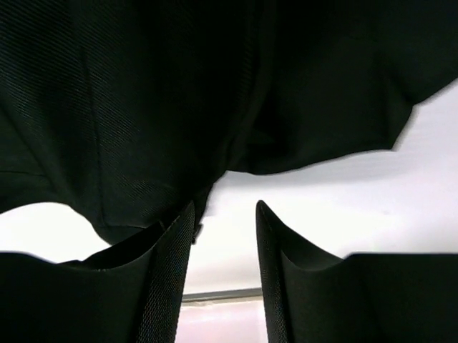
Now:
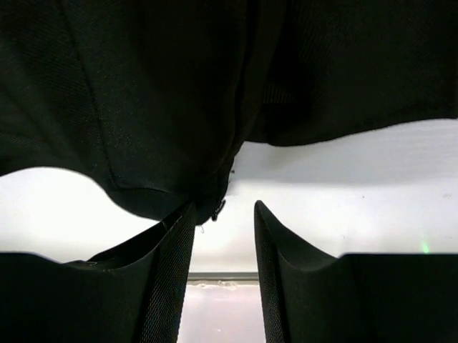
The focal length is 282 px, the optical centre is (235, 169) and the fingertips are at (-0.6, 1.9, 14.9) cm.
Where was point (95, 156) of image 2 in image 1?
[90, 195]
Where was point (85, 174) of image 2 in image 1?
[78, 212]
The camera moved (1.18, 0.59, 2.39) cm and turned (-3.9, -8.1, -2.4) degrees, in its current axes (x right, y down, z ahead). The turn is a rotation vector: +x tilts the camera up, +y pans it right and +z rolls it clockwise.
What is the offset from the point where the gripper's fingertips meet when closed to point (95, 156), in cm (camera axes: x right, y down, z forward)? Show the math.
In image 1: (90, 195)
Lens distortion: small
Without the rotation = (90, 195) rotated by (3.9, 8.1, 2.4) degrees = (137, 170)
Shift in x = 137 − 95 = 42 px
Pixels from centre = 137 − 235 = -98 px
Depth = (focal length × move right − pixels from centre × move ahead) ÷ shift = (282 × 1.18 − (-98) × 2.39) ÷ 42 = (332.76 − (-234.22)) ÷ 42 = 566.98 ÷ 42 = 13.5 cm
Right of the camera = (x − centre x) × depth ÷ focal length = (95 − 235) × 13.5 ÷ 282 = -6.7 cm
Down from the camera = (y − centre y) × depth ÷ focal length = (156 − 169) × 13.5 ÷ 282 = -0.6 cm
Offset = (right, down, depth) − fingertips = (-6.7, -0.6, 13.5) − (-0.6, 1.9, 14.9) = (-6.1, -2.5, -1.4) cm
Between the fingers? no
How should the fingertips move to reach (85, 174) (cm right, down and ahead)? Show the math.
In image 1: (78, 212)
Lens distortion: small
Without the rotation = (78, 212) rotated by (3.9, 8.1, 2.4) degrees = (126, 185)
Shift in x = 126 − 85 = 41 px
Pixels from centre = 126 − 235 = -109 px
Depth = (focal length × move right − pixels from centre × move ahead) ÷ shift = (282 × 1.18 − (-109) × 2.39) ÷ 41 = (332.76 − (-260.51)) ÷ 41 = 593.27 ÷ 41 = 14.5 cm
Right of the camera = (x − centre x) × depth ÷ focal length = (85 − 235) × 14.5 ÷ 282 = -7.7 cm
Down from the camera = (y − centre y) × depth ÷ focal length = (174 − 169) × 14.5 ÷ 282 = 0.3 cm
Offset = (right, down, depth) − fingertips = (-7.7, 0.3, 14.5) − (-0.6, 1.9, 14.9) = (-7.1, -1.6, -0.4) cm
Between the fingers? no
